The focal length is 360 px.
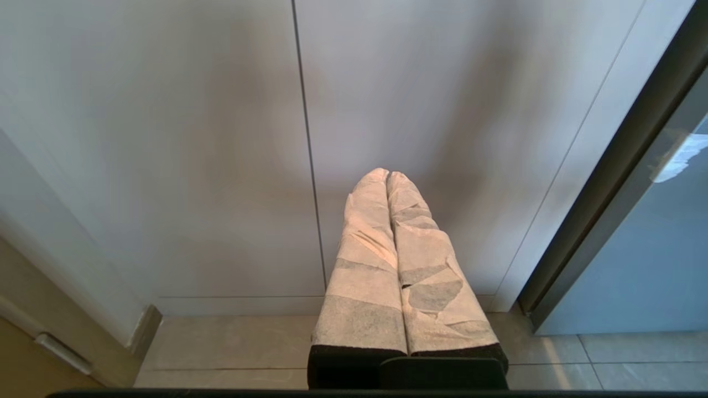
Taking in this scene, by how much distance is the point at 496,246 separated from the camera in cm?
82.2

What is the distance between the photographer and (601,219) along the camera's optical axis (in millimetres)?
710

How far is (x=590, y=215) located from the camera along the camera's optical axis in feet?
2.398

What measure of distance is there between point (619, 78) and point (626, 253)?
1.212 feet

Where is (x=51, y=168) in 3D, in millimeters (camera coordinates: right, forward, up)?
(-472, 586, 50)

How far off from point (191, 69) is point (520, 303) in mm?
996

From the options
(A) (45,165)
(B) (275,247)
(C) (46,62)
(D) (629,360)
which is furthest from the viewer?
(D) (629,360)

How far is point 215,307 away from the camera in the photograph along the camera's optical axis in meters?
0.930

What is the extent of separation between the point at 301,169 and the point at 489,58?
0.339m

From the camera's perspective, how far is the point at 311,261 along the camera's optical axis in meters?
0.827

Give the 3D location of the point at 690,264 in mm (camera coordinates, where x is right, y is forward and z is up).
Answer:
(715, 760, -135)

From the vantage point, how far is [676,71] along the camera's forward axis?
54.1cm

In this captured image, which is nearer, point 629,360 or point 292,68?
point 292,68

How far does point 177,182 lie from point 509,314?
930mm

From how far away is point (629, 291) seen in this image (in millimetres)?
825

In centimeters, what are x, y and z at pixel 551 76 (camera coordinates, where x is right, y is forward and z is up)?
(29.9, 53.9, 18.3)

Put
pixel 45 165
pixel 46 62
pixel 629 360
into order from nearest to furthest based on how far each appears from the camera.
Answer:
1. pixel 46 62
2. pixel 45 165
3. pixel 629 360

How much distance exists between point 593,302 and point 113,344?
107.0 centimetres

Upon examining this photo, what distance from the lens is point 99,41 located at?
46.6 centimetres

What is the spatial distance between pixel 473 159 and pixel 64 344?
76.8cm

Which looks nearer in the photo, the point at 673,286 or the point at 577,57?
the point at 577,57

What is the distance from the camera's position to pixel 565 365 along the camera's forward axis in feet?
3.095

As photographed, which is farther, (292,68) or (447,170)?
(447,170)
